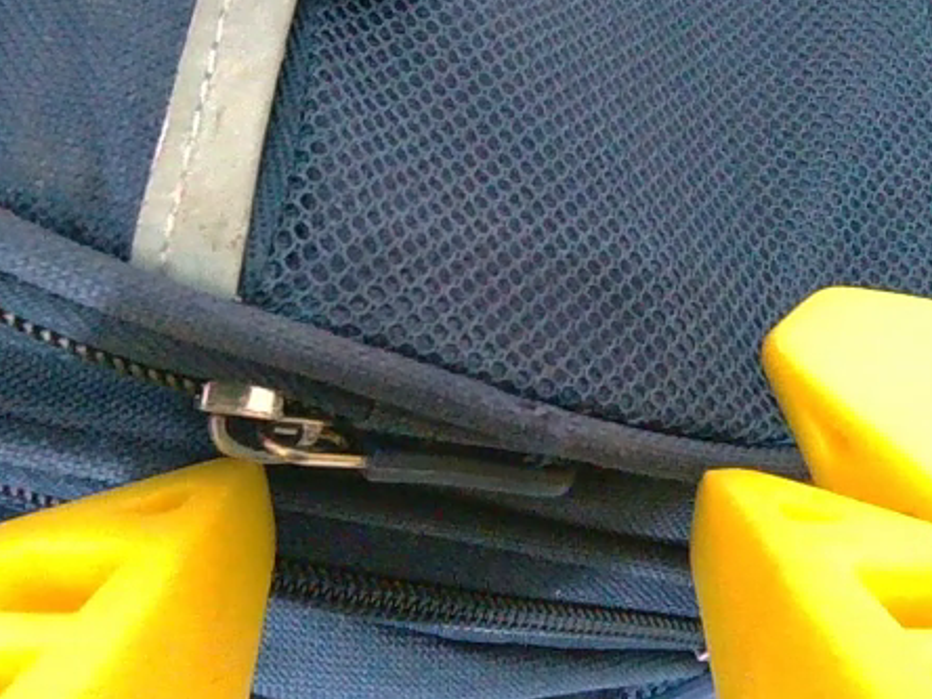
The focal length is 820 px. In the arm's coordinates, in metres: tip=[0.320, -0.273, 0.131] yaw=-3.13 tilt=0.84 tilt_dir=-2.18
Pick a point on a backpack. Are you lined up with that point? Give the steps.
Backpack: at (511, 378)
Spot straight below the gripper: (481, 504)
Error right in the picture ≈ -0.001 m
Error up in the picture ≈ 0.014 m
Picture right, in the arm's axes = (cos(yaw), sin(yaw)) = (cos(-3.13), sin(-3.13)) = (-1.000, -0.012)
Picture up, in the arm's axes = (-sin(yaw), cos(yaw)) = (0.012, -1.000)
Move = error right × picture right + error up × picture up = -0.001 × (-1.000, -0.012) + 0.014 × (0.012, -1.000) = (0.001, -0.014) m
New position = tip + move = (0.320, -0.273) + (0.001, -0.014) = (0.321, -0.287) m
Length of the move = √(0.001² + (-0.014)²) = 0.014 m
Lined up (within 0.02 m)? 0.014 < 0.02, so yes
